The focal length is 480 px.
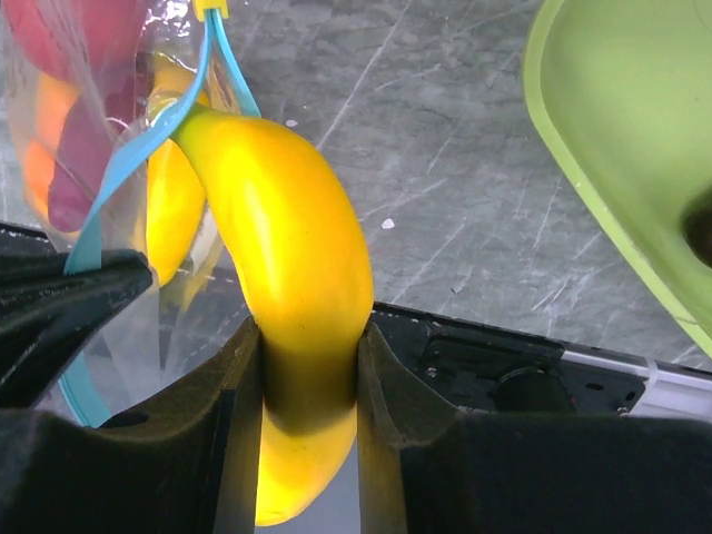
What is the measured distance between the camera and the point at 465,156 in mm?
354

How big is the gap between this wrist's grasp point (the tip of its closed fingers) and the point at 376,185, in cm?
23.4

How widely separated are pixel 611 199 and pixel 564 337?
134mm

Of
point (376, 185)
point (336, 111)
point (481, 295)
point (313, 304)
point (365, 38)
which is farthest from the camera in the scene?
point (481, 295)

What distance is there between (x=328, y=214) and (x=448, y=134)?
0.817 feet

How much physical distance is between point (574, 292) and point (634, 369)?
10.6 cm

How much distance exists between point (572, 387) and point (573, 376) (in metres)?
0.01

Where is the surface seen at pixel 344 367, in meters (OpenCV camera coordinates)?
(-0.003, 0.027, 0.129)

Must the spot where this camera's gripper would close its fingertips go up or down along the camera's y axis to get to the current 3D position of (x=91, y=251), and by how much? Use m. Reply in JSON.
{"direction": "up", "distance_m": 0.023}

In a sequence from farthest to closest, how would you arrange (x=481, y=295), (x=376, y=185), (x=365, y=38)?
(x=481, y=295), (x=376, y=185), (x=365, y=38)

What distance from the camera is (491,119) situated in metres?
0.34

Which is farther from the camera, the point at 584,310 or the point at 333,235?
the point at 584,310

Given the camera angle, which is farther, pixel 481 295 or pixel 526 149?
pixel 481 295

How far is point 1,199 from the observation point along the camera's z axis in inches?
15.12

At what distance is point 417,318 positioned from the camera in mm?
426

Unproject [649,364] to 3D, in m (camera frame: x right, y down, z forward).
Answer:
(0.262, 0.087, 0.443)

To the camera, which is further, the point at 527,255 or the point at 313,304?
the point at 527,255

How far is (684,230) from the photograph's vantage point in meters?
0.36

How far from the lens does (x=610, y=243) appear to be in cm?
38.4

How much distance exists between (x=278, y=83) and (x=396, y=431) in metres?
0.31

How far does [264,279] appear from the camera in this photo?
0.390ft

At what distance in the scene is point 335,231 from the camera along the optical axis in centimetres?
12.3

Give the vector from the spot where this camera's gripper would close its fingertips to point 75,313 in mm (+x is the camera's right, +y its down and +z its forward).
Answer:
(-80, -3, 6)

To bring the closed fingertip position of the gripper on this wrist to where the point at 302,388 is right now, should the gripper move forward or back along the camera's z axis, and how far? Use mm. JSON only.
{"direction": "back", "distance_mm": 21}

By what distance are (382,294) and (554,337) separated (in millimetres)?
157

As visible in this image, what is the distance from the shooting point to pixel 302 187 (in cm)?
12.0

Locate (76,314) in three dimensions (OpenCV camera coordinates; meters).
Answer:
(-0.094, 0.016, 0.156)
